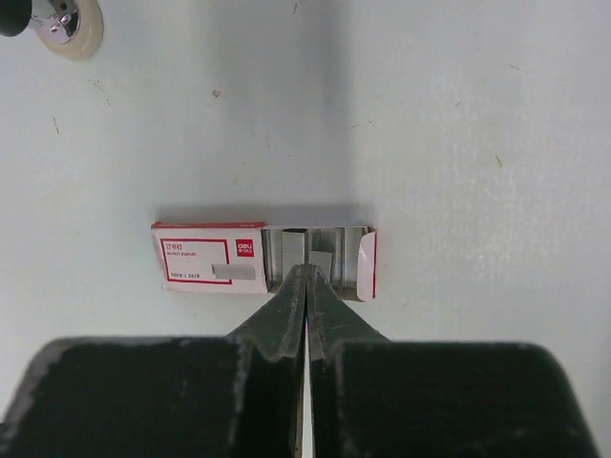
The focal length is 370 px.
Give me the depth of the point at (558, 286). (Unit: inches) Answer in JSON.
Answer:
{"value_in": 7.0}
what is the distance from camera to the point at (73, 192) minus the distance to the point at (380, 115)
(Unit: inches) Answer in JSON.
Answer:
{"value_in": 1.9}
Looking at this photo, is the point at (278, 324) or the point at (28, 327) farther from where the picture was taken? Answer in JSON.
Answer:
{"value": "point at (28, 327)"}
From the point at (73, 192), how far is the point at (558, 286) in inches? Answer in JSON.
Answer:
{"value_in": 10.7}
